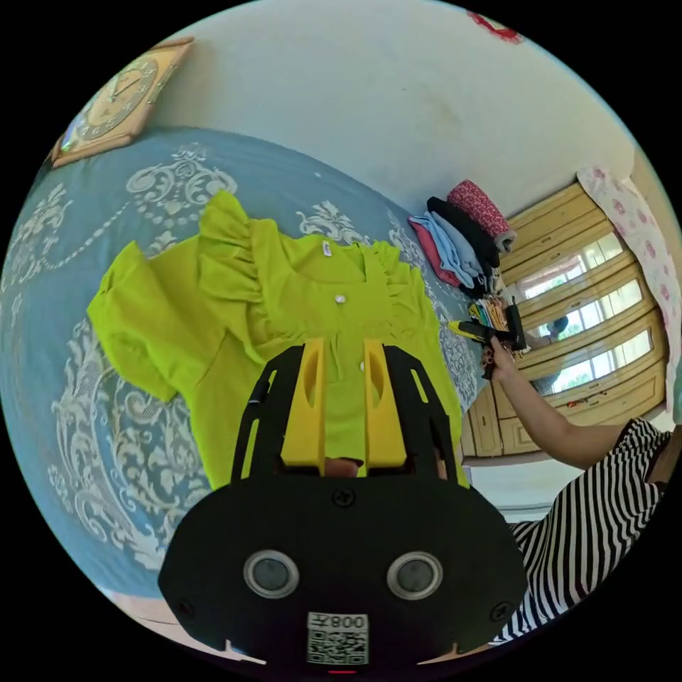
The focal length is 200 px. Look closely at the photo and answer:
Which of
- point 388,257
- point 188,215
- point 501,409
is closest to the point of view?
point 188,215

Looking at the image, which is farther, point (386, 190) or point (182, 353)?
point (386, 190)

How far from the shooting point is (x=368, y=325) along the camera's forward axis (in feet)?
1.469

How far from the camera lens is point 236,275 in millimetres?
264

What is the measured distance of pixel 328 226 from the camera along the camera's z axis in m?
0.489

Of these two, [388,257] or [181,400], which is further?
[388,257]

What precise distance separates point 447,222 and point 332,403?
1.028m

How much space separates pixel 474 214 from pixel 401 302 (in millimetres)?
716

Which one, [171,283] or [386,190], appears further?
[386,190]

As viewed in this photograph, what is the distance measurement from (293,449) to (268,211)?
19.16 inches

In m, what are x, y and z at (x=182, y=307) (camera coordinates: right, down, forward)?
(-0.211, -0.052, 0.207)

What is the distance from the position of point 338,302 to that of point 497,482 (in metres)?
2.454

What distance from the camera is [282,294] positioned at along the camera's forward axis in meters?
0.322

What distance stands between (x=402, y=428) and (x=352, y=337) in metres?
0.339

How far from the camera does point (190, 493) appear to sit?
0.161 meters

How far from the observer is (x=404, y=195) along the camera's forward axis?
89.0cm

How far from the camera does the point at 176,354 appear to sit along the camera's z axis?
18.6cm

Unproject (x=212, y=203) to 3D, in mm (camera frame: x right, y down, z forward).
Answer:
(-221, -241, 238)

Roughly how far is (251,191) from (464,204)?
97.2cm

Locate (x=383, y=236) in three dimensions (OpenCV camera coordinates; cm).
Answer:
(14.7, -41.4, 67.3)

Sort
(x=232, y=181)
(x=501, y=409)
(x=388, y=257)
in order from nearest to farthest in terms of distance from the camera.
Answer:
1. (x=232, y=181)
2. (x=388, y=257)
3. (x=501, y=409)

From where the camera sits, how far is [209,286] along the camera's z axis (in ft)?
0.786

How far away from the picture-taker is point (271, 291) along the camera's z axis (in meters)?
0.304
